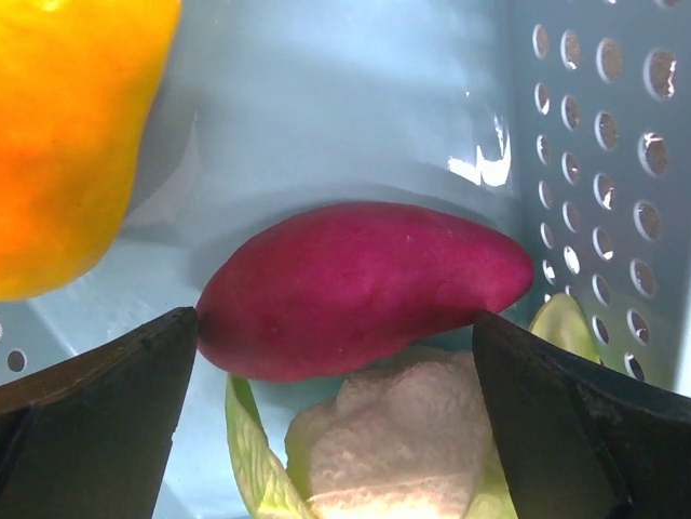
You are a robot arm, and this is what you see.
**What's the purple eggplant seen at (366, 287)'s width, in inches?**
~2.0 inches

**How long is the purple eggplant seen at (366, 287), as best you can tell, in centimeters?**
~10.2 centimeters

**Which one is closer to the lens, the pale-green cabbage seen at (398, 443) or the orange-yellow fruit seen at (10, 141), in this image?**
the orange-yellow fruit

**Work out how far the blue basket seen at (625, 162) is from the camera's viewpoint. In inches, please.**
~3.9 inches

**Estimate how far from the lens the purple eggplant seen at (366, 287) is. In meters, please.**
~0.137 meters

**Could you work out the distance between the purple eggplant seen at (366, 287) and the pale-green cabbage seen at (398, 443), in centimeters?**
~4.7 centimeters

